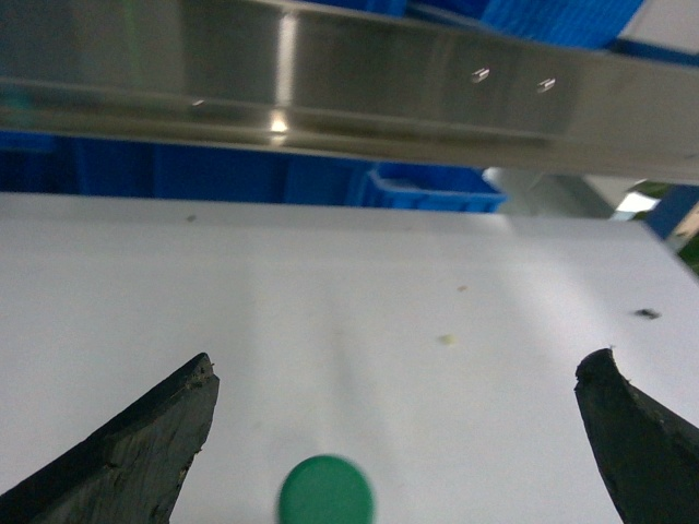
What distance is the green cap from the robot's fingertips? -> Measured at the fingertips, my distance to the green cap is 88 mm.
